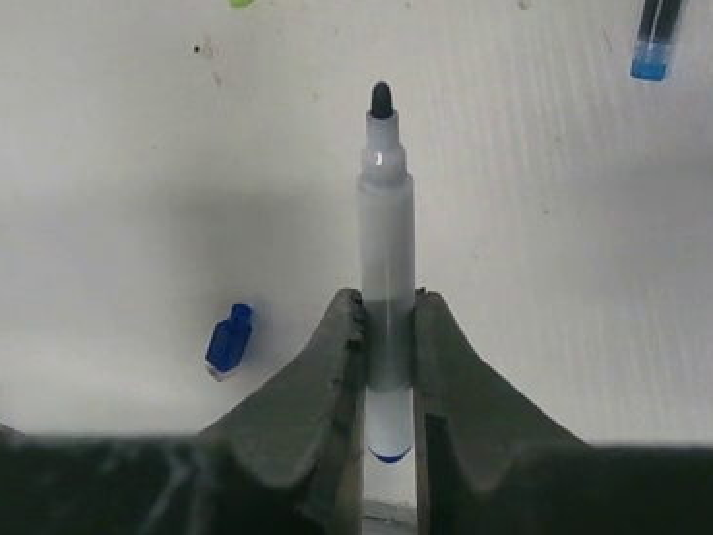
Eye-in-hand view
How far into the scene is pixel (657, 146), counting from the camera (meters)? A rough figure will do. Just the number. Answer: 0.21
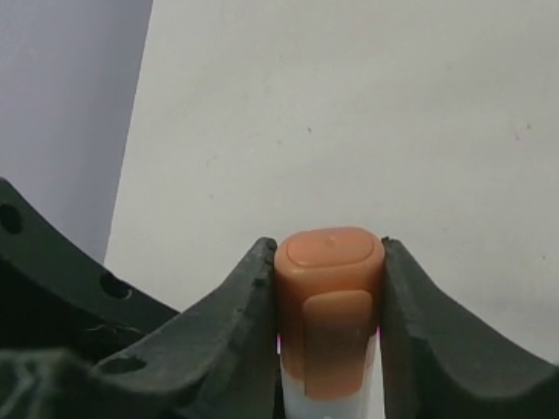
How far into the scene is pixel (34, 242), counting from the camera (meters)? A rough figure will do. Just the number. Answer: 0.15
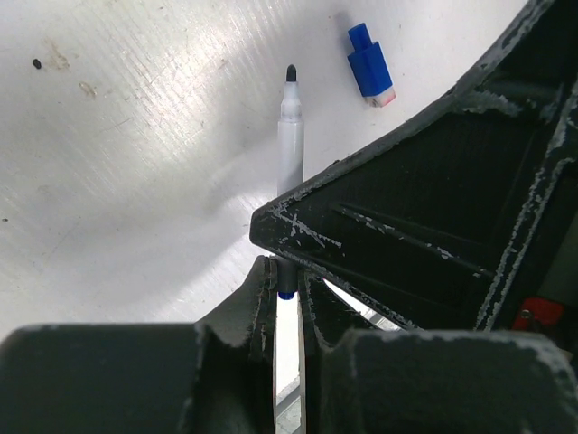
How far into the scene is pixel (91, 306), counting from the camera (meters)? A rough figure will do. Just the number. Answer: 0.15
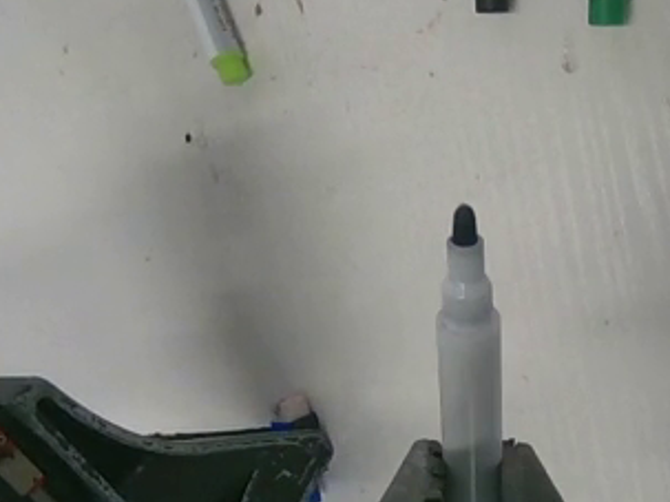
How far into the scene is pixel (573, 480), counting from the camera (meters)? A rough figure will do. Just the number. Answer: 0.24
